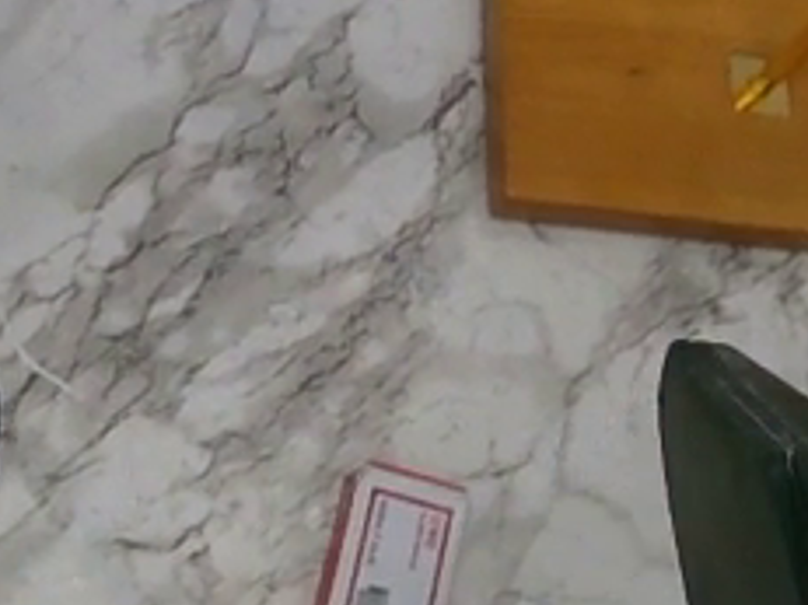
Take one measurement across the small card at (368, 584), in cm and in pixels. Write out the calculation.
True size: about 3.8 cm
Endpoints: (322, 573), (444, 602)
Apparent size = sqrt((444 - 322)^2 + (602 - 573)^2) = 125 px
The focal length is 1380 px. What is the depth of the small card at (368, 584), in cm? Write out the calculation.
Distance from the camera = focal length * true size / apparent size = 1380 * 3.8 / 125 = 42.0 cm
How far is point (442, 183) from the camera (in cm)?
48.8
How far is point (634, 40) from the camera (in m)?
0.511
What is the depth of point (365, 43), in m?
0.503
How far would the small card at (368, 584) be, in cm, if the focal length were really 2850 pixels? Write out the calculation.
Distance from the camera = focal length * true size / apparent size = 2850 * 3.8 / 125 = 86.6 cm
